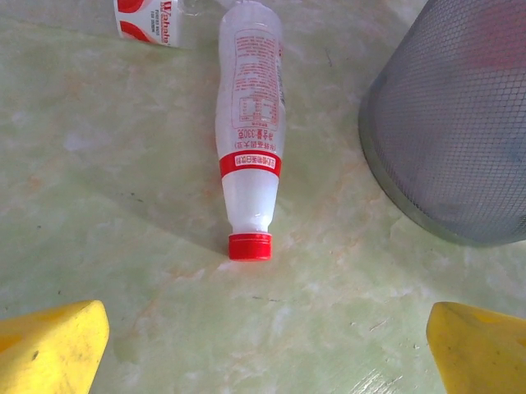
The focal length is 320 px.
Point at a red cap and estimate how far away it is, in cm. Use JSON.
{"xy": [249, 246], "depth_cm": 22.0}
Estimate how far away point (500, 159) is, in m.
0.205
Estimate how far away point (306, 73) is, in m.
0.332
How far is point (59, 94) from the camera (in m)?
0.258
